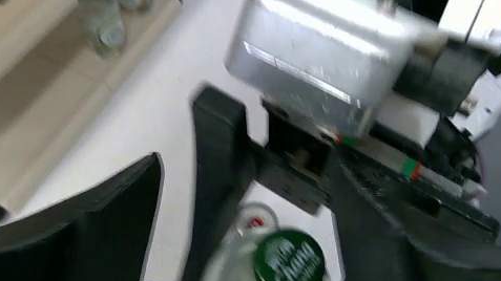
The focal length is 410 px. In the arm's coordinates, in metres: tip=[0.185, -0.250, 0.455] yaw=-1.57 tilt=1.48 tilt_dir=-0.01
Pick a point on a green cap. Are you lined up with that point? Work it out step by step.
Green cap: at (290, 265)
Spot straight below the gripper: (246, 167)
Offset right in the image ≈ 0.018 m
Offset up in the image ≈ -0.031 m
Image right, in the arm's axes = (cos(yaw), sin(yaw)) = (cos(-1.57), sin(-1.57)) = (0.001, -1.000)
Image up, in the arm's axes = (-sin(yaw), cos(yaw)) = (1.000, 0.001)
Move = offset right * image right + offset up * image up = 0.018 * (0.001, -1.000) + (-0.031) * (1.000, 0.001) = (-0.031, -0.018) m
Goal = tip + move = (0.185, -0.250) + (-0.031, -0.018) = (0.154, -0.268) m
Length of the move = sqrt((-0.031)^2 + (-0.018)^2) = 0.036 m
Lined up (within 0.02 m)? 0.036 >= 0.02, so no
